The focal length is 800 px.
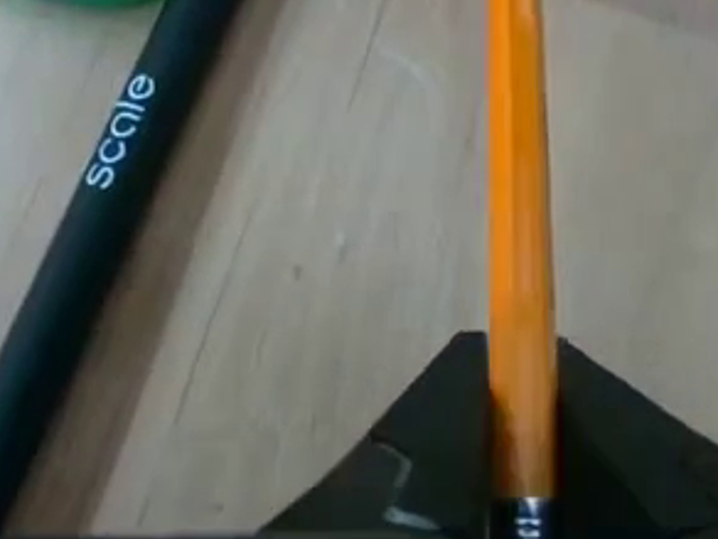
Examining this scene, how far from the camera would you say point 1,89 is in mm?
134

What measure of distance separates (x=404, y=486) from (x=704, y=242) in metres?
0.087

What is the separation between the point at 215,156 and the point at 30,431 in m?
0.049

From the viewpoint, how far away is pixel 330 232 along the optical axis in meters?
0.130

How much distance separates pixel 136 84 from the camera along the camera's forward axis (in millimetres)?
125

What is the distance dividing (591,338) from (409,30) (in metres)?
0.061

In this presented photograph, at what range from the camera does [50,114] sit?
0.134 m

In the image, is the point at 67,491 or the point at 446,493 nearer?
the point at 446,493

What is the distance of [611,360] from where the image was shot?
12.6cm

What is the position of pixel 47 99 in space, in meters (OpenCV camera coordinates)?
(-0.050, -0.028, 0.134)

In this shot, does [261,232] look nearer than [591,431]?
No

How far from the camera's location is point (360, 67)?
0.136 m

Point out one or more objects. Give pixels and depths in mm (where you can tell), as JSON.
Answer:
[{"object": "orange pencil", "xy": [510, 72]}, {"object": "black pen", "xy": [111, 200], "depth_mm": 122}]

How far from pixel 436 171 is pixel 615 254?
3.3 cm

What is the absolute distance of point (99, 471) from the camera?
0.123 meters

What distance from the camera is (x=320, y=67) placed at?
0.136 m

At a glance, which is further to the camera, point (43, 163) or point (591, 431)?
point (43, 163)

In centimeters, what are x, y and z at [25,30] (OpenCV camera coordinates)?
(-5.5, -4.0, 13.6)
